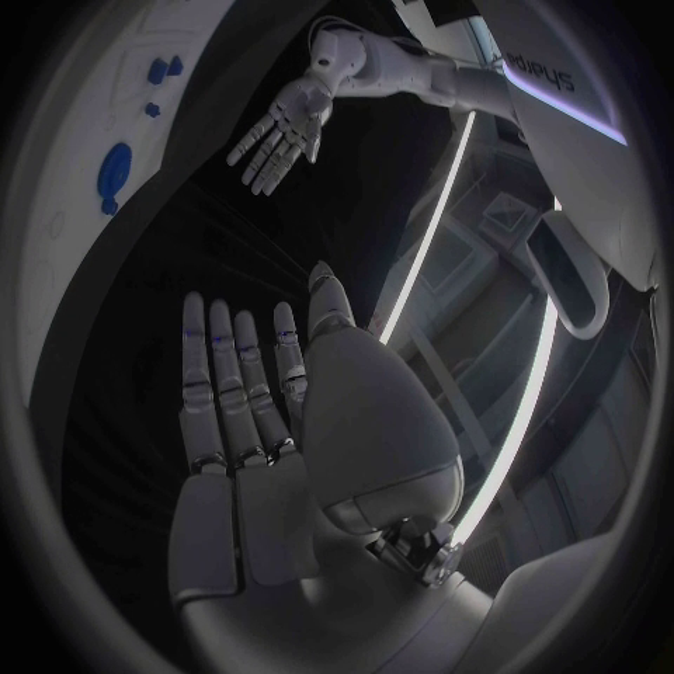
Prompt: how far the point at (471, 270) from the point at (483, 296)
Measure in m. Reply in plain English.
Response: ~0.34 m

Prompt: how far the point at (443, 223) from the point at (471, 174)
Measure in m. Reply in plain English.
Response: ~1.13 m

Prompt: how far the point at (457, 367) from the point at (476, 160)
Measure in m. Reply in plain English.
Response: ~2.79 m

